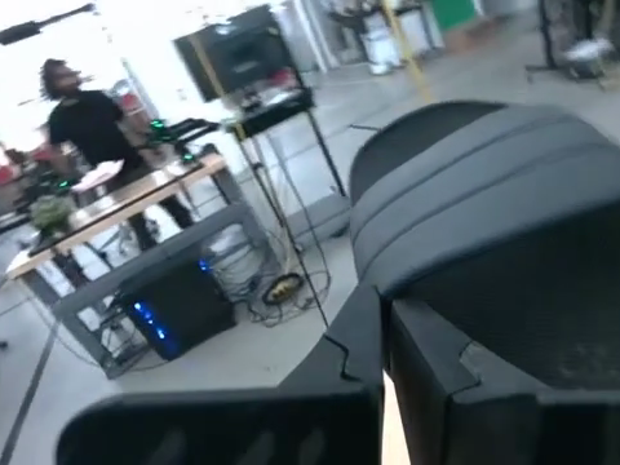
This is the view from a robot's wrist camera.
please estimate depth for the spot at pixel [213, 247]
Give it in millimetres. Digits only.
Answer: 2879
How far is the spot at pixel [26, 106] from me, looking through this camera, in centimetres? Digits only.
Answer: 288.9
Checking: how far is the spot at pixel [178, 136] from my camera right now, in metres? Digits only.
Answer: 2.854
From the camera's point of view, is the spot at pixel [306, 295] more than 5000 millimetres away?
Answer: No
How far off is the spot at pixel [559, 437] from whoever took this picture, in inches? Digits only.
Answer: 1.4
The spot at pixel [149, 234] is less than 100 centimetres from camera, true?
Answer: No
